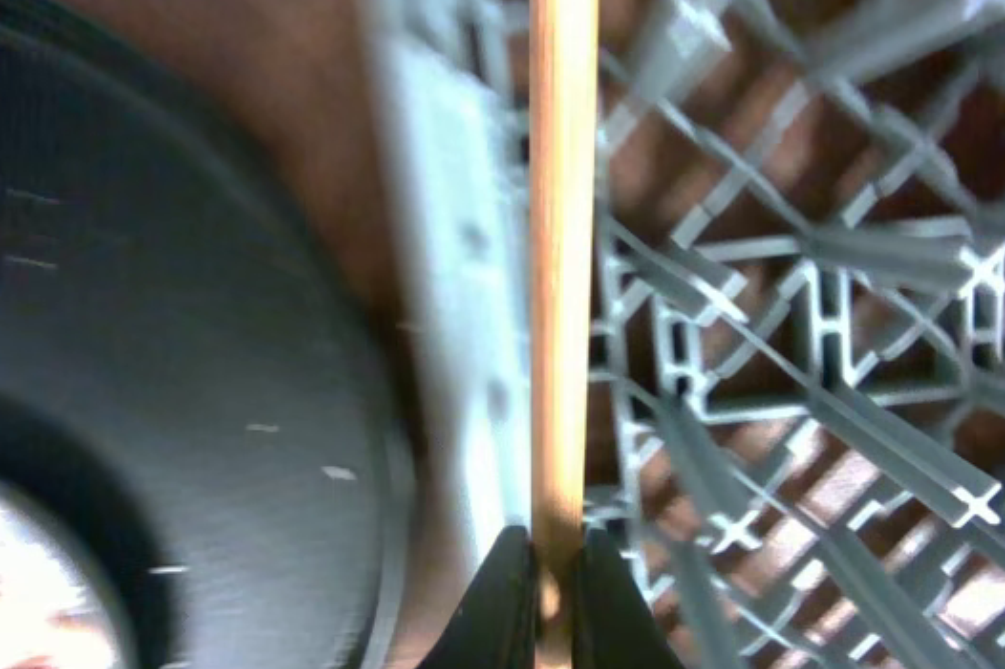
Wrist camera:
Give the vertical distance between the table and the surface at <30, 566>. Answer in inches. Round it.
approx. 0 inches
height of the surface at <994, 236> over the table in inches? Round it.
approx. 1 inch
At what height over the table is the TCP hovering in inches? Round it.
approx. 5 inches
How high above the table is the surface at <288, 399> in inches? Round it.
approx. 0 inches
